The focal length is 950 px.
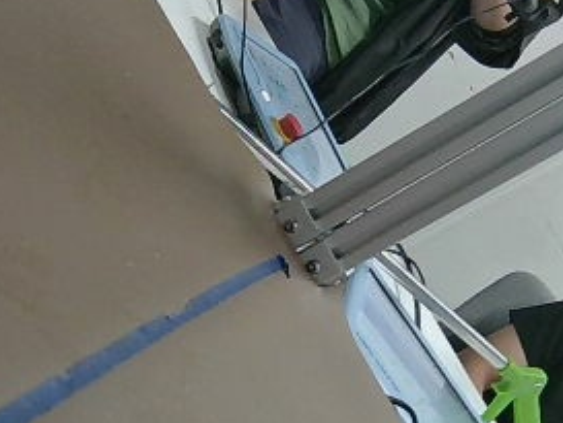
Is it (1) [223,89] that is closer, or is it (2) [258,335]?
(2) [258,335]

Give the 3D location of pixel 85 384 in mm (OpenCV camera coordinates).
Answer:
(-78, 69, 385)

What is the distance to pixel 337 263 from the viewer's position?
670 millimetres

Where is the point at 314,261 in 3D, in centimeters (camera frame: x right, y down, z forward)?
(2.3, 3.5, 67.4)

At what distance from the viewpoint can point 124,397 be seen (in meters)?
0.404

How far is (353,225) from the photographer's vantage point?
26.07 inches

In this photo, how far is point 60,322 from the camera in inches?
15.46

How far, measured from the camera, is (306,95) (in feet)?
4.189

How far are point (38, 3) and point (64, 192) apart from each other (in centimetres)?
13.7

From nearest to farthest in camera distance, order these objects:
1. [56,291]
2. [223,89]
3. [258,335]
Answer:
[56,291], [258,335], [223,89]

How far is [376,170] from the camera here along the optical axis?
2.145ft

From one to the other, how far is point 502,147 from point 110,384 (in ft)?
1.100

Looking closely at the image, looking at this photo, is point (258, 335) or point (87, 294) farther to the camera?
point (258, 335)

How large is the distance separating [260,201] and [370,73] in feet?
3.325

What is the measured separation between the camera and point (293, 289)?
0.638 meters

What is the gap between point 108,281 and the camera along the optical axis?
442mm

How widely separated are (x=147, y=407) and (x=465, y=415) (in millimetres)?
799

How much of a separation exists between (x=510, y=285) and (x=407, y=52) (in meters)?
0.471

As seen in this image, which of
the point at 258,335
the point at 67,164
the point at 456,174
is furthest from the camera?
the point at 456,174

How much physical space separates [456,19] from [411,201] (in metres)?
1.065

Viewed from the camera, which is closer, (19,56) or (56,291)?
(56,291)

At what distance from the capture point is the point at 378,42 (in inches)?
63.55

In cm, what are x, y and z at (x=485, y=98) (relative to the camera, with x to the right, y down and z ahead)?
(13.5, -7.5, 62.7)
